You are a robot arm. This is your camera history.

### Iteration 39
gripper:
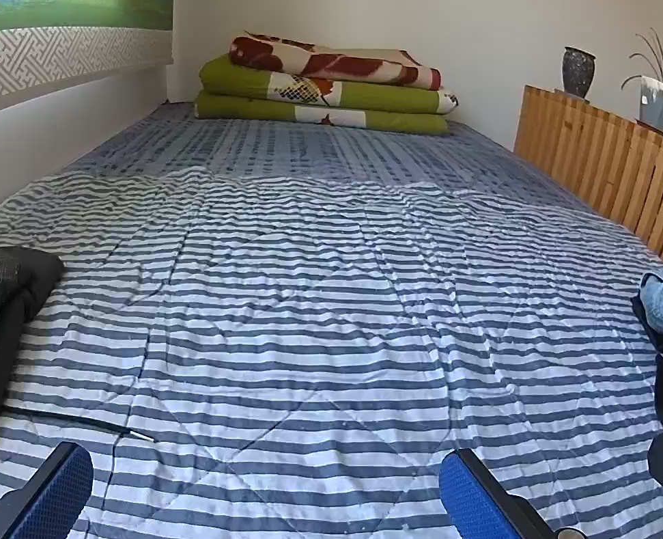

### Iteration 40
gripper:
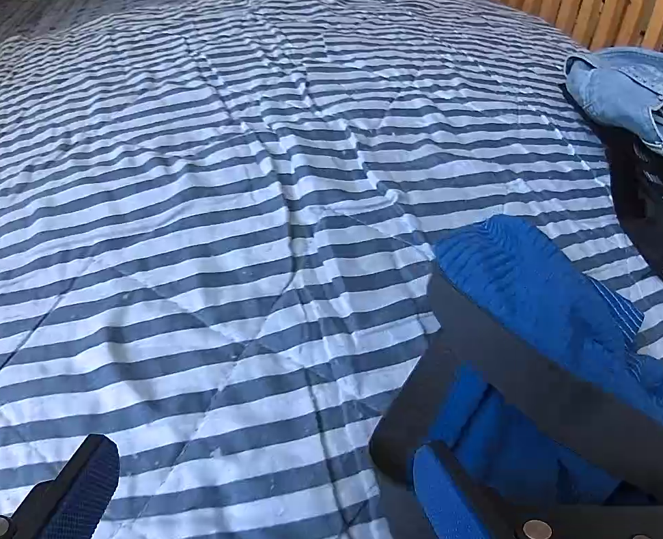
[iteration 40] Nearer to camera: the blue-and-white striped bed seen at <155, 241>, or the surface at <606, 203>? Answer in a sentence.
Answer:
It's the blue-and-white striped bed seen at <155, 241>.
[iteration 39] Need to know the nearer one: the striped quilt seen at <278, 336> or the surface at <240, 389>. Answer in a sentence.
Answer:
The surface at <240, 389> is in front.
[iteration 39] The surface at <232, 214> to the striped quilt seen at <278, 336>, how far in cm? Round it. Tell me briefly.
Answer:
roughly 29 cm
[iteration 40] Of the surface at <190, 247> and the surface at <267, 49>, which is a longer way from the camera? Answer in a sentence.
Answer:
That would be the surface at <267, 49>.
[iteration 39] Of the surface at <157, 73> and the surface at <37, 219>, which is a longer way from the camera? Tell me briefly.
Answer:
Looks like the surface at <157, 73>.
